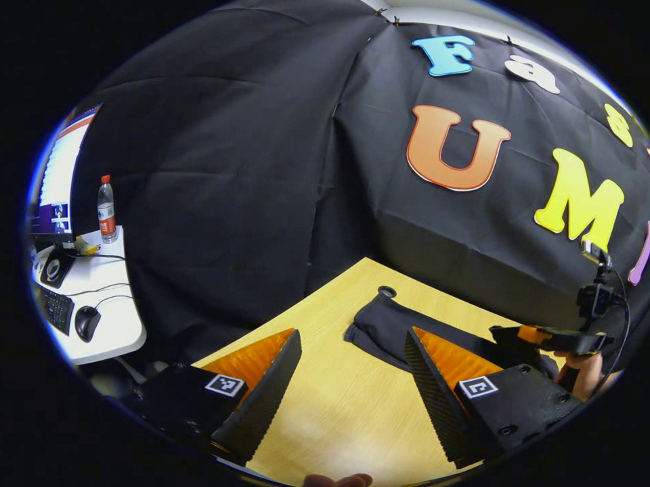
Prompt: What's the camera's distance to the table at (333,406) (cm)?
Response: 22.4

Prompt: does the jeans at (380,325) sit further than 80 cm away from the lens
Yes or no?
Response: no

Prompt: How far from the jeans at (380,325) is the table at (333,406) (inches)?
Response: 8.5

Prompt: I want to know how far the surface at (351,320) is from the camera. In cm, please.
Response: 41.8

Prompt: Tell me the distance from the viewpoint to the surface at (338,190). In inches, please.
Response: 29.7

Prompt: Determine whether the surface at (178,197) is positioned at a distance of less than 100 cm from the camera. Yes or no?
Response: yes

